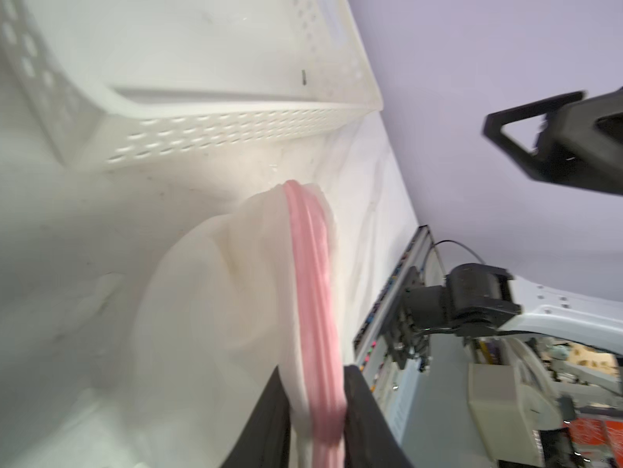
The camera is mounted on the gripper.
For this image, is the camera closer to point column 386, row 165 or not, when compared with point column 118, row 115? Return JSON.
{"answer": false}
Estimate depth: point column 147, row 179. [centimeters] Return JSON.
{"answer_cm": 18.1}
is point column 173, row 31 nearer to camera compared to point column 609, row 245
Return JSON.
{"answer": true}
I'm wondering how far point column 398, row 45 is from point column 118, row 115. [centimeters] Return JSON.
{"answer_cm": 66.8}
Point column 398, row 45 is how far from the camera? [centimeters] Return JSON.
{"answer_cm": 58.8}
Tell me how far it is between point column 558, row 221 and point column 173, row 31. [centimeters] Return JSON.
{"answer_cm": 74.0}
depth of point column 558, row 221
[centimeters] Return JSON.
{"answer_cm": 54.8}
